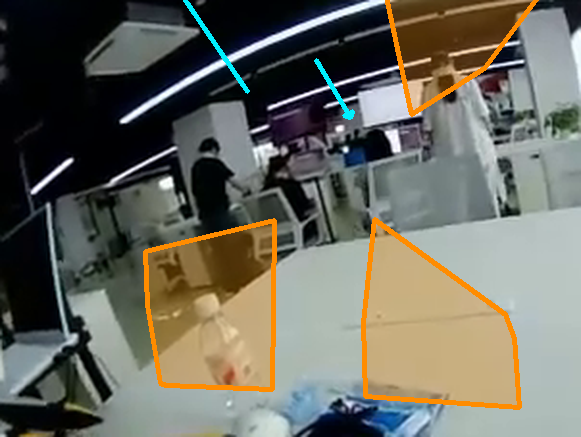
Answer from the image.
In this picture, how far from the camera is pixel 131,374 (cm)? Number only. 212
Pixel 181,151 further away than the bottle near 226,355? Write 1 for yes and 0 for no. 1
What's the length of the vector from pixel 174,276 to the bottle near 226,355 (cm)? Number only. 461
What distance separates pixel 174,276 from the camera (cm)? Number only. 486
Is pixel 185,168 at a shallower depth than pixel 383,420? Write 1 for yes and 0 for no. 0
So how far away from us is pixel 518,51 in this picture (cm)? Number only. 480
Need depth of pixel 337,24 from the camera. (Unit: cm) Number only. 483
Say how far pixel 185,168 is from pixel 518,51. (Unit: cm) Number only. 522
